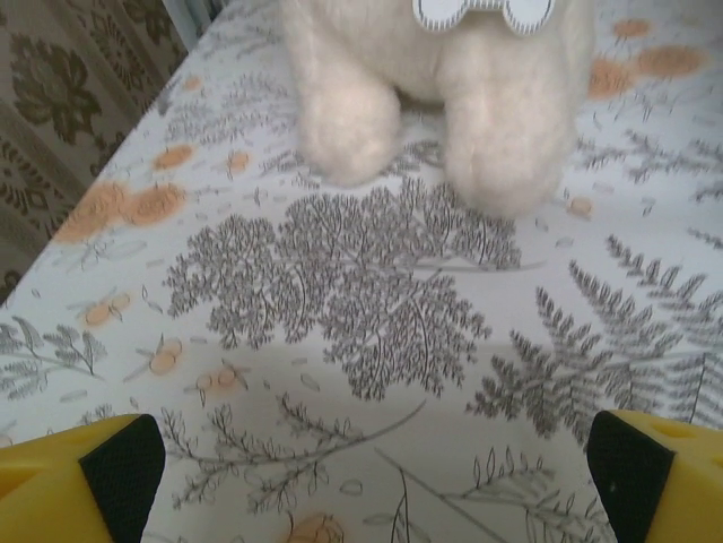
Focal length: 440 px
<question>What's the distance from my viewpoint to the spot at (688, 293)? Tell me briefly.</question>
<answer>Its depth is about 0.152 metres.</answer>
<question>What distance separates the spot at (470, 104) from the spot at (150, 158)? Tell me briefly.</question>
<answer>Just about 0.195 metres.</answer>
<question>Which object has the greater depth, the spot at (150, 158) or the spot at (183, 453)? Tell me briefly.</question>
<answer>The more distant is the spot at (150, 158).</answer>
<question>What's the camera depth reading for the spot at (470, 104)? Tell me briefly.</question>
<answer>The spot at (470, 104) sits about 0.169 metres away.</answer>
